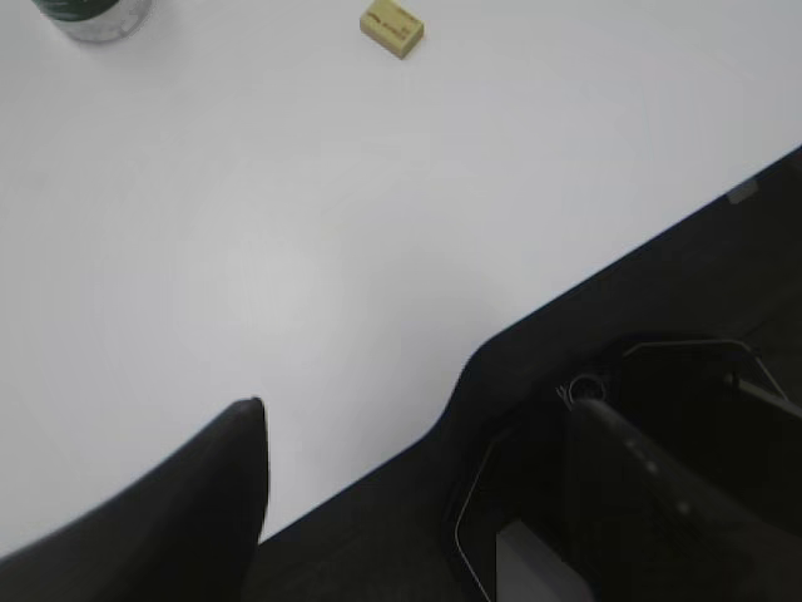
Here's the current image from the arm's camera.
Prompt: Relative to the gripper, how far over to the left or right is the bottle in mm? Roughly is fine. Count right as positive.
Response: -174

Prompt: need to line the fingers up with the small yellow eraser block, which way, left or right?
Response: left

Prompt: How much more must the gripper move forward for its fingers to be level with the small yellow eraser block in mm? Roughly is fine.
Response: 280

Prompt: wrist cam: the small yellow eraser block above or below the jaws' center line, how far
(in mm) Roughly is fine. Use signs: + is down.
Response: -86

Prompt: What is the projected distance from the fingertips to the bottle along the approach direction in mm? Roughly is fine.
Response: 265

